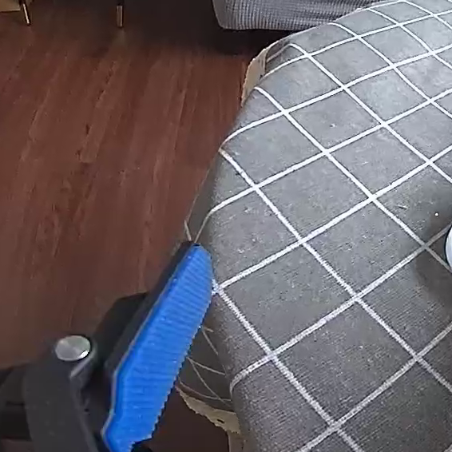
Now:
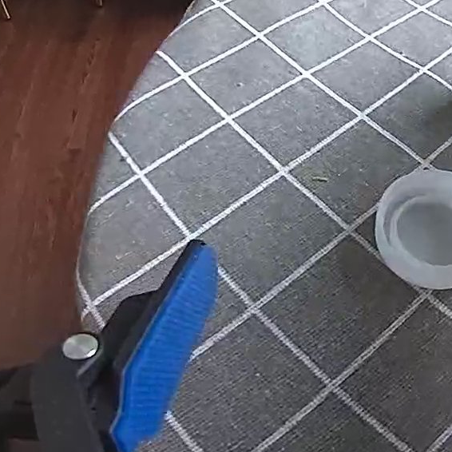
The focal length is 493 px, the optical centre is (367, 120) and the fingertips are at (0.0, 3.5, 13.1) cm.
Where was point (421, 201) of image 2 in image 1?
out of view
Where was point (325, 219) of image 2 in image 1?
[406, 236]
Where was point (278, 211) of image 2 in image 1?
[371, 227]
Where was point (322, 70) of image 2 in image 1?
[396, 122]
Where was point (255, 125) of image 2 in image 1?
[347, 160]
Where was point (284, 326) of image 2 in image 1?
[380, 312]
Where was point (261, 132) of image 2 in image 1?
[353, 166]
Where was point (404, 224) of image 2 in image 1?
out of view
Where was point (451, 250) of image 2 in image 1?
out of view
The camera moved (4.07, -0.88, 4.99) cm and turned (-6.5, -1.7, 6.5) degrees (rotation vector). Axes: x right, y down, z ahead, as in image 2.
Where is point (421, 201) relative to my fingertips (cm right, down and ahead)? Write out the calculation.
In image 1: out of view, so can't triangulate
Depth by eye ≈ 15.4 cm
Right of the camera = (x − centre x) × depth / focal length = (421 − 367) × 15.4 / 493 = 1.7 cm
Down from the camera = (y − centre y) × depth / focal length = (201 − 120) × 15.4 / 493 = 2.5 cm
Offset = (right, down, depth) − fingertips = (1.7, 2.5, 15.4) − (0.0, 3.5, 13.1) = (1.7, -1.0, 2.3) cm
Between the fingers? no
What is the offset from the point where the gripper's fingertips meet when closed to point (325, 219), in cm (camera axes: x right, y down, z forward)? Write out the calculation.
In image 1: (406, 236)
Lens distortion: small
Corrected for the turn = (406, 236) rotated by (6.5, 1.7, -6.5) degrees = (429, 173)
Shift in x = 429 − 325 = 104 px
Pixels from centre = 429 − 367 = 62 px
Depth = (focal length × move right − pixels from centre × move ahead) / shift = (493 × 4.07 − 62 × 4.99) / 104 = (2006.51 − 309.38) / 104 = 1697.13 / 104 = 16.3 cm
Right of the camera = (x − centre x) × depth / focal length = (325 − 367) × 16.3 / 493 = -1.4 cm
Down from the camera = (y − centre y) × depth / focal length = (219 − 120) × 16.3 / 493 = 3.3 cm
Offset = (right, down, depth) − fingertips = (-1.4, 3.3, 16.3) − (0.0, 3.5, 13.1) = (-1.4, -0.2, 3.2) cm
Between the fingers? no
